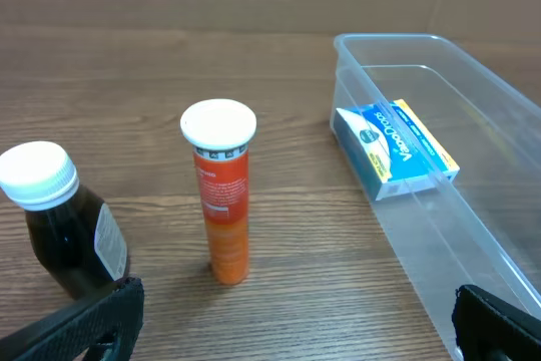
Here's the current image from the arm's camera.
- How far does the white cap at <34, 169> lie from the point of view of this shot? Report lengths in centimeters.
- The white cap at <34, 169> sits about 14.9 centimetres away.
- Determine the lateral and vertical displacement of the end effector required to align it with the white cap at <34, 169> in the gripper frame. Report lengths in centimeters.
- 12.1 centimetres left and 1.2 centimetres up in the gripper frame.
